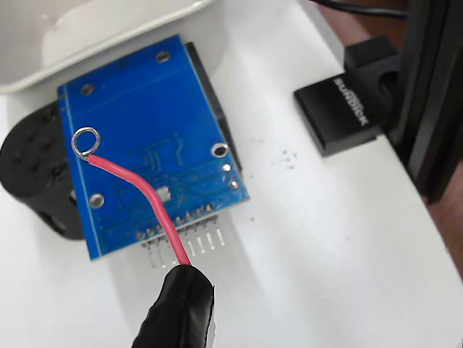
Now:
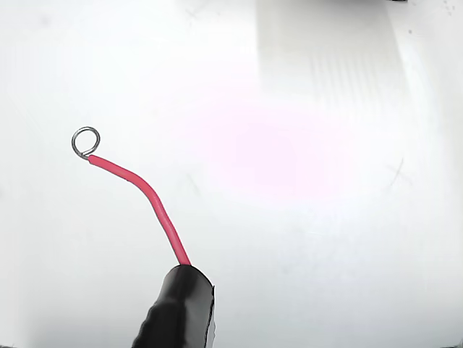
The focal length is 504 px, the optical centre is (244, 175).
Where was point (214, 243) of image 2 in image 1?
out of view
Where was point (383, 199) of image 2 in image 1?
out of view
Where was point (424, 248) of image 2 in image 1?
out of view
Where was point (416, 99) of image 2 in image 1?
[277, 300]
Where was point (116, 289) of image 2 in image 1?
out of view
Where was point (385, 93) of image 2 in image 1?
[245, 307]
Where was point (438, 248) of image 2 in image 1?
out of view
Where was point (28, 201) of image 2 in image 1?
out of view
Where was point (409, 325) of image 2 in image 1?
out of view
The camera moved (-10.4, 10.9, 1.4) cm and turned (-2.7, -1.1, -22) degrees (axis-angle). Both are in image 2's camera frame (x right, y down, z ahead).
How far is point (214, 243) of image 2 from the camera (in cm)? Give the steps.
Same point in image 1: out of view, so can't triangulate
Depth by eye ≈ 24.1 cm
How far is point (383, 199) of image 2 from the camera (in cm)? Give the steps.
Same point in image 1: out of view, so can't triangulate
Depth by eye ≈ 25.1 cm
